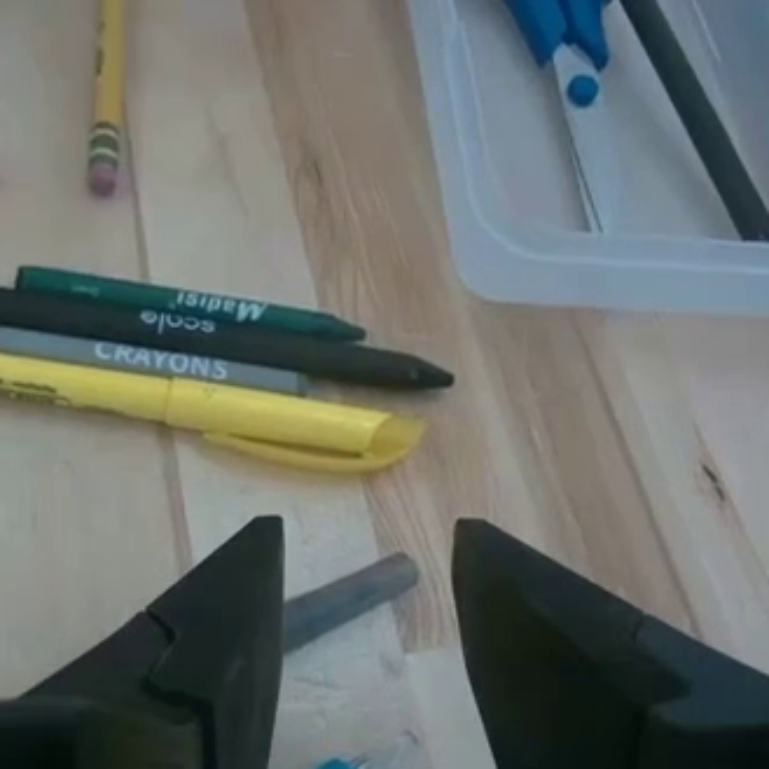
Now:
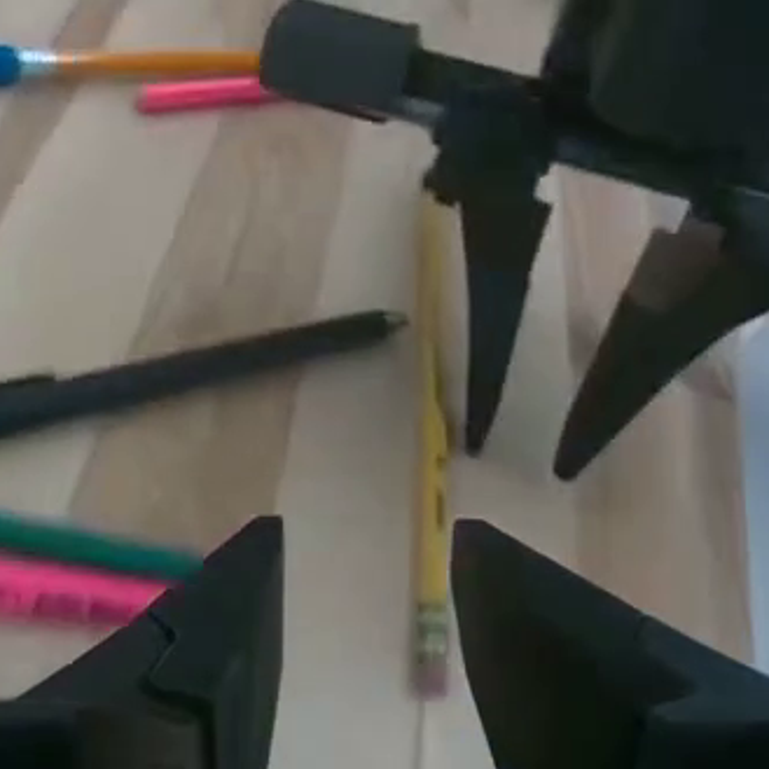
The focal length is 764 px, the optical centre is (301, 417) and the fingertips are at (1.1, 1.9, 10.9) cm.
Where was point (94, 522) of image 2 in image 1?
out of view
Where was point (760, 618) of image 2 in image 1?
[432, 98]
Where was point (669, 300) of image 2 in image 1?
out of view
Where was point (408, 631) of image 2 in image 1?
[82, 149]
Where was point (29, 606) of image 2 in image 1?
out of view
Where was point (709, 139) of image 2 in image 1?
out of view
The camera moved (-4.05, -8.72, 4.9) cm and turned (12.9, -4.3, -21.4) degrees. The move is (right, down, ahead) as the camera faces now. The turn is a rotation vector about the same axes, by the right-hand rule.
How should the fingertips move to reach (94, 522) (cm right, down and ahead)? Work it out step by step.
Same point in image 1: out of view, so can't triangulate
Estimated depth ≈ 16.9 cm
Right of the camera = (x − centre x) × depth / focal length = (94 − 301) × 16.9 / 764 = -4.6 cm
Down from the camera = (y − centre y) × depth / focal length = (522 − 417) × 16.9 / 764 = 2.3 cm
From the fingertips = (right, down, depth) − fingertips = (-4.6, 2.3, 16.9) − (1.1, 1.9, 10.9) = (-5.7, 0.4, 6.0) cm
Between the fingers? no
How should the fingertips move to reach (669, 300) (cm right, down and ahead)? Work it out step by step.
Same point in image 1: out of view, so can't triangulate
Estimated depth ≈ 18.3 cm
Right of the camera = (x − centre x) × depth / focal length = (669 − 301) × 18.3 / 764 = 8.8 cm
Down from the camera = (y − centre y) × depth / focal length = (300 − 417) × 18.3 / 764 = -2.8 cm
From the fingertips = (right, down, depth) − fingertips = (8.8, -2.8, 18.3) − (1.1, 1.9, 10.9) = (7.7, -4.7, 7.4) cm
Between the fingers? no
